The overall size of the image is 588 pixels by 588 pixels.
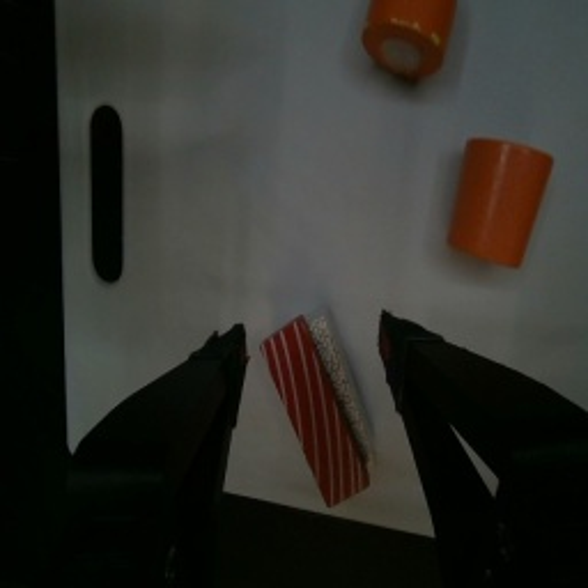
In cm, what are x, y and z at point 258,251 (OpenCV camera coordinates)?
(-2.2, -1.8, 21.6)

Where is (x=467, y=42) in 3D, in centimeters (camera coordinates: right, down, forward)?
(8.7, -9.5, 18.1)

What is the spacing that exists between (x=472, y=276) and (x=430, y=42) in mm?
93

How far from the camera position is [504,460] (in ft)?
0.238

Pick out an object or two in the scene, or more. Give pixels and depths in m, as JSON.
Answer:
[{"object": "red-and-white striped block", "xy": [320, 409], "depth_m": 0.196}]

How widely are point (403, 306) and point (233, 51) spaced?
0.477ft

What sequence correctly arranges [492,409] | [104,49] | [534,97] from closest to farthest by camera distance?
[492,409] < [534,97] < [104,49]

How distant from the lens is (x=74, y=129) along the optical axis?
0.751 feet

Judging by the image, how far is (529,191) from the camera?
0.160 m

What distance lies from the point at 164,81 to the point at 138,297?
0.102 meters

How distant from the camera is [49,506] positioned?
27.4 cm

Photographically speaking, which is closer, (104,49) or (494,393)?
(494,393)

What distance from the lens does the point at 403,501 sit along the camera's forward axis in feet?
0.720

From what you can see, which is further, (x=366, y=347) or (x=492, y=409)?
(x=366, y=347)

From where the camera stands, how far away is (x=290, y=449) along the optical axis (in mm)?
229

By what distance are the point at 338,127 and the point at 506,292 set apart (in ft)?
0.371

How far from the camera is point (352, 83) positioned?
194mm

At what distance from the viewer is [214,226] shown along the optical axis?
0.220 m
